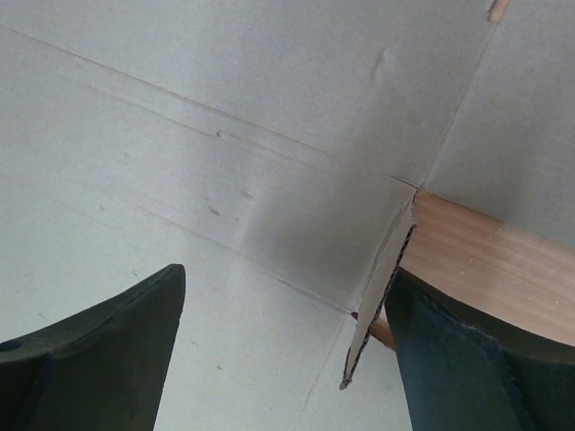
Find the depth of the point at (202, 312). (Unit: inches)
Around 8.0 inches
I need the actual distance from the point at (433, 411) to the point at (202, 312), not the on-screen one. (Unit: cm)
Around 13.0 centimeters
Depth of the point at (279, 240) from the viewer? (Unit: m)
Around 0.177 meters
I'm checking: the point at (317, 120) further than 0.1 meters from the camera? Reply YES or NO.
YES
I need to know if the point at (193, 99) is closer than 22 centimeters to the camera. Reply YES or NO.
YES
